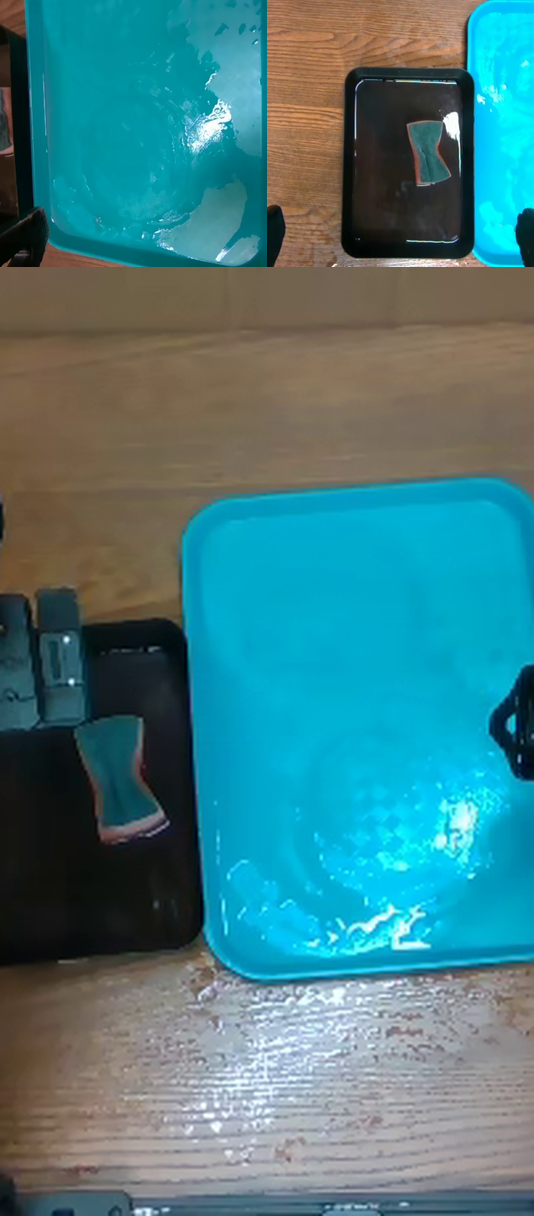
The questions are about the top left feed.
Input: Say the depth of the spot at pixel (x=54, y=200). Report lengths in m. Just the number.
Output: 0.342
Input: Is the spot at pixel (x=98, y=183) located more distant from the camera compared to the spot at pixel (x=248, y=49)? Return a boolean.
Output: True
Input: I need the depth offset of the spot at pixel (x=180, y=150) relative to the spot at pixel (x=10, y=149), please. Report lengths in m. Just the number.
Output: -0.122
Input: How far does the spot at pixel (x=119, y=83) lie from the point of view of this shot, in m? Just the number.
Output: 0.284
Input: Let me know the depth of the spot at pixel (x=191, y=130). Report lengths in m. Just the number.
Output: 0.245
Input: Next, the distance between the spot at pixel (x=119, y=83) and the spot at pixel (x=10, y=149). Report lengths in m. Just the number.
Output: 0.203
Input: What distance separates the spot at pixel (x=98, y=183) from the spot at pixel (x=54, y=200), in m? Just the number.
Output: 0.079
